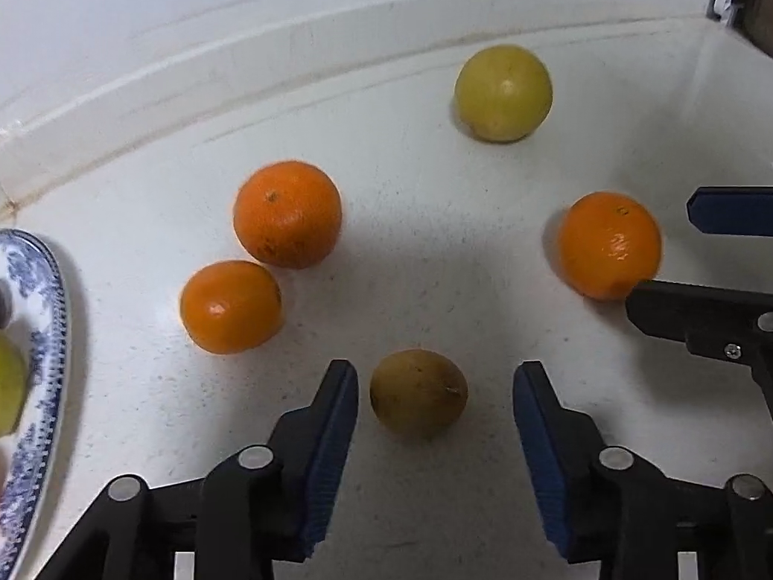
<question>Of the small brownish-yellow fruit near (418,394) and the blue-patterned plate near (44,285), which is a longer way from the camera?</question>
<answer>the blue-patterned plate</answer>
<question>Planning a pinch grasp on the small brownish-yellow fruit near (418,394): how wide is it?</question>
<answer>approximately 2.7 centimetres</answer>
<question>Q: distance between the large yellow-green citrus near (503,93) and the blue-patterned plate near (44,285)?</question>
<answer>approximately 22.9 centimetres</answer>
<question>What's the camera depth reading for the large yellow-green citrus near (503,93)?</question>
<answer>approximately 20.1 centimetres</answer>
